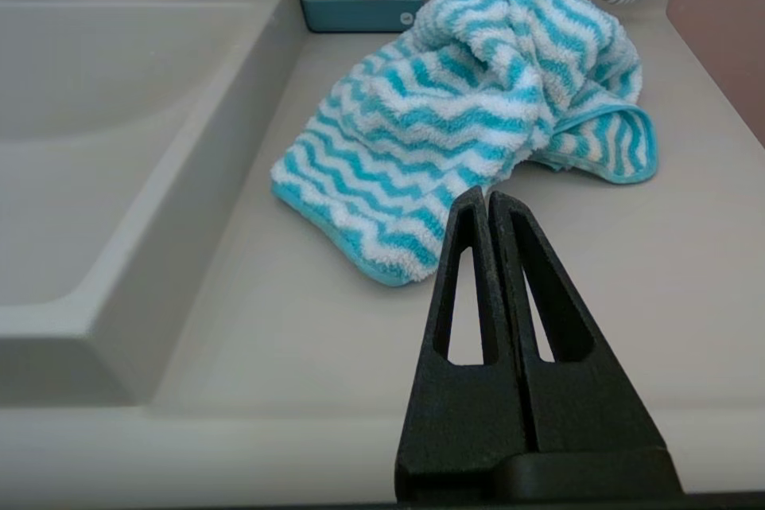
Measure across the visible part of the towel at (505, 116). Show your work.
True size: about 20.8 cm
Endpoints: (358, 267), (607, 14)
Size in the image = sqrt((607 - 358)^2 + (267 - 14)^2) = 355 px
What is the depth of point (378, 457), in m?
0.208
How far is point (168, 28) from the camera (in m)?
0.407
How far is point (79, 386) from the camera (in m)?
0.216
